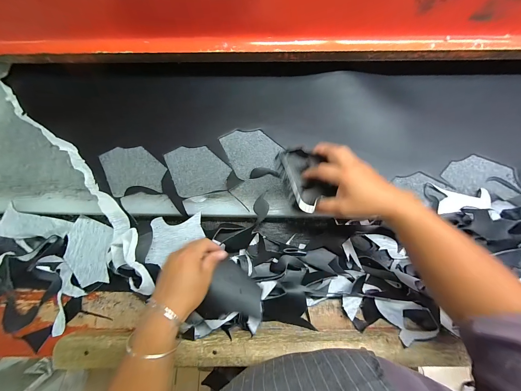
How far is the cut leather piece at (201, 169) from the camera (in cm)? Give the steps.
Edge pixels: (169, 170), (231, 170)
Physical size ≈ 12.2 cm
Apparent size = 231 − 169 = 62 px
Focal length ≈ 220 px
Distance = focal length × physical size ÷ apparent size = 220 × 12.2 ÷ 62 = 43.3 cm
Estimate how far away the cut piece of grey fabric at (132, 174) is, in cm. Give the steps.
Edge pixels: (103, 169), (167, 169)
Physical size ≈ 12.4 cm
Apparent size = 167 − 103 = 64 px
Distance = focal length × physical size ÷ apparent size = 220 × 12.4 ÷ 64 = 42.6 cm
